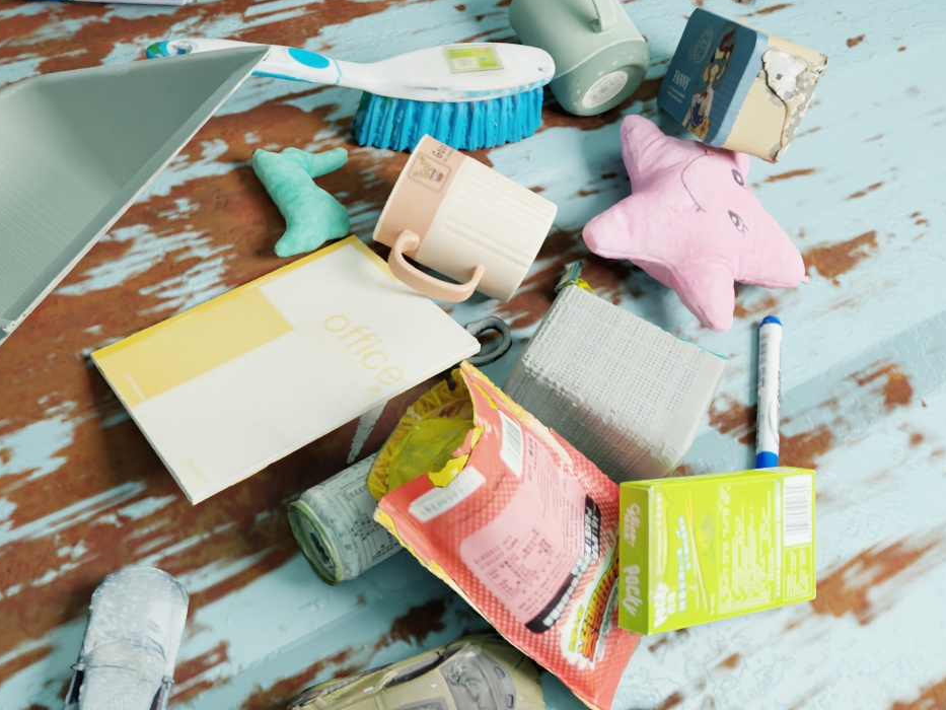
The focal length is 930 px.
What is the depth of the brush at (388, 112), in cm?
67.9
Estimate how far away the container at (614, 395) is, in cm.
60.9
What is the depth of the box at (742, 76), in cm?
73.4
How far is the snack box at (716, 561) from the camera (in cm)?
56.4
